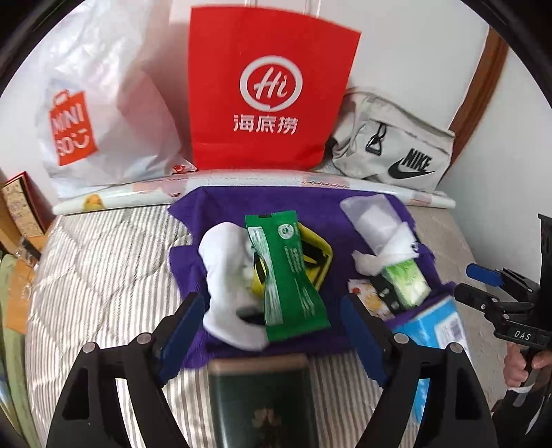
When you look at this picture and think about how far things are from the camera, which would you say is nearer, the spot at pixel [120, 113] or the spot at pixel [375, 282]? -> the spot at pixel [120, 113]
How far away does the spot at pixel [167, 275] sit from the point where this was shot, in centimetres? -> 22 centimeters
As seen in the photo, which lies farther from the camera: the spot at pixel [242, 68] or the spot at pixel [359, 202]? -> the spot at pixel [359, 202]
